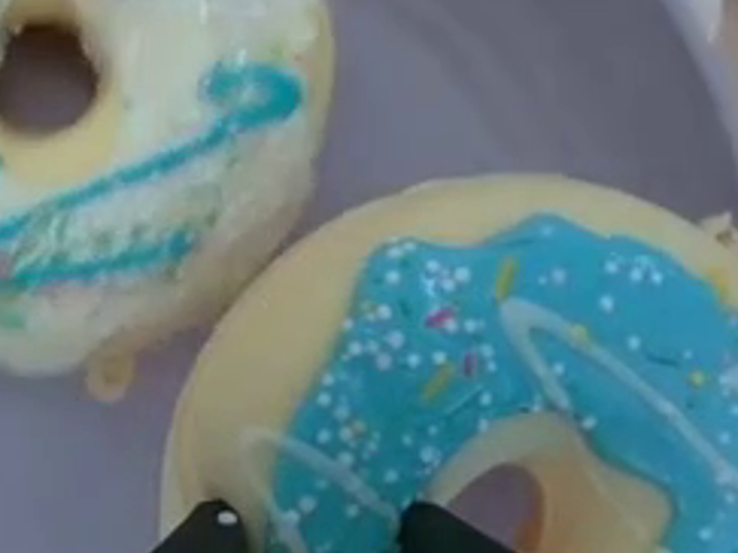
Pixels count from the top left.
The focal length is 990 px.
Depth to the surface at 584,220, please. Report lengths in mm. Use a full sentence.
The range from the camera to the surface at 584,220 is 108 millimetres.
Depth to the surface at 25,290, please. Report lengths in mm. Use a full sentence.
The camera sees the surface at 25,290 at a depth of 124 millimetres.
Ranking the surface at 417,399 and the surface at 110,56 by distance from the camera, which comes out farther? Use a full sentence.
Measured from the camera, the farther of the surface at 417,399 and the surface at 110,56 is the surface at 110,56.
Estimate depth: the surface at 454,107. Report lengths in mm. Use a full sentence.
The photo places the surface at 454,107 at a depth of 163 millimetres.
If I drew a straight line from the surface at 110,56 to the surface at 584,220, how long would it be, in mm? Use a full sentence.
The direct distance between the surface at 110,56 and the surface at 584,220 works out to 64 millimetres.
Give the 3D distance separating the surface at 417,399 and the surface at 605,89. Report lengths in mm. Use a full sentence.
The distance from the surface at 417,399 to the surface at 605,89 is 79 millimetres.
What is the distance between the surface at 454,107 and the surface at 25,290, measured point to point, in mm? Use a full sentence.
From the surface at 454,107 to the surface at 25,290 it is 74 millimetres.
